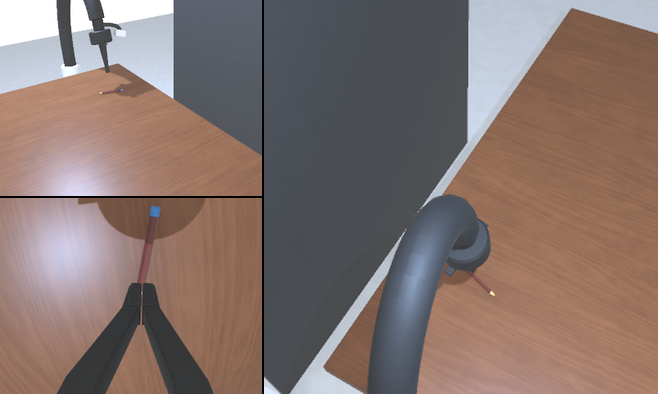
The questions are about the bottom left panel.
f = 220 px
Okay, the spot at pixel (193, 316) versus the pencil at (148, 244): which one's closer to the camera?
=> The pencil at (148, 244) is nearer.
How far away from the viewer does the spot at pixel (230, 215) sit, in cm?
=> That's 20.1 cm.
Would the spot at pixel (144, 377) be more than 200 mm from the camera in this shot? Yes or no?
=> yes
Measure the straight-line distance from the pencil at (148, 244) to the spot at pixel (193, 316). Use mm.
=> Straight line: 108 mm.
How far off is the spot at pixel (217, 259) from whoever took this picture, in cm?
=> About 22.3 cm from the camera.
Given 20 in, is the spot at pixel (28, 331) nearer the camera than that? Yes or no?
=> yes
